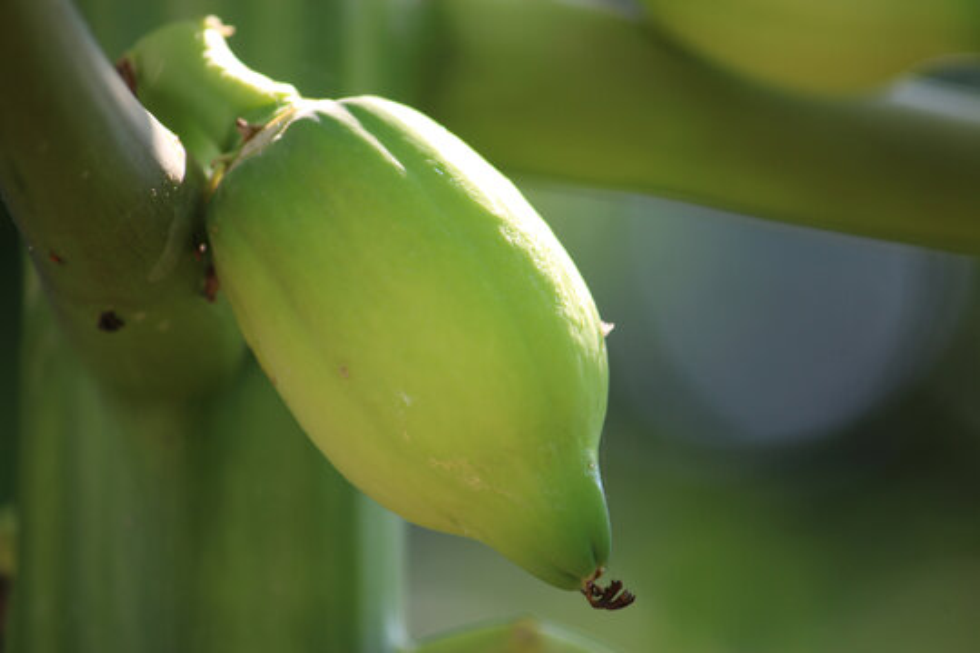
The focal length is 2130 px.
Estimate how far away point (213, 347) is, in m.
0.415
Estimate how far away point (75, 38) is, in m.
0.330
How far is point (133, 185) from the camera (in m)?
0.350
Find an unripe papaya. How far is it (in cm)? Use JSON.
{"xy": [400, 307], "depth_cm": 34.1}
